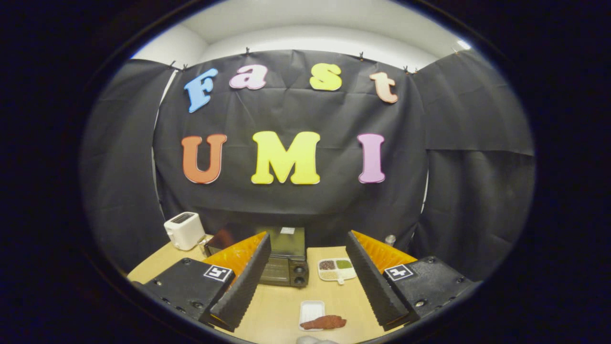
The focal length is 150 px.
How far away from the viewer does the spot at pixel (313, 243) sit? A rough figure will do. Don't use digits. seventy-nine centimetres
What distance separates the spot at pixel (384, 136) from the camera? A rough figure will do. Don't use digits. seventy-seven centimetres
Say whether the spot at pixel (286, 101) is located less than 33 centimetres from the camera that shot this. no
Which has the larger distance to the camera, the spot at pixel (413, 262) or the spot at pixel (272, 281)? the spot at pixel (272, 281)
